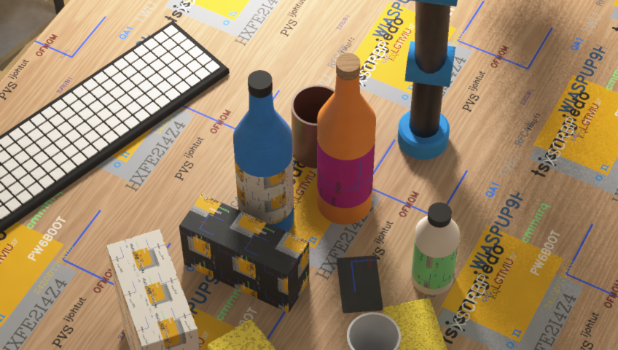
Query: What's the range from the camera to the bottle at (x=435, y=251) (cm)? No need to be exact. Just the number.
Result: 189
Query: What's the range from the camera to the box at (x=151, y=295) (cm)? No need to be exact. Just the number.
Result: 175
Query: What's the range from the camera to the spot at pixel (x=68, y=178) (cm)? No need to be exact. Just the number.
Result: 208
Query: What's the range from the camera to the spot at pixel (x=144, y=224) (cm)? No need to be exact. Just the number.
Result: 205
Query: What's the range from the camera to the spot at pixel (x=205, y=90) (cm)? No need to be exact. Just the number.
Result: 218
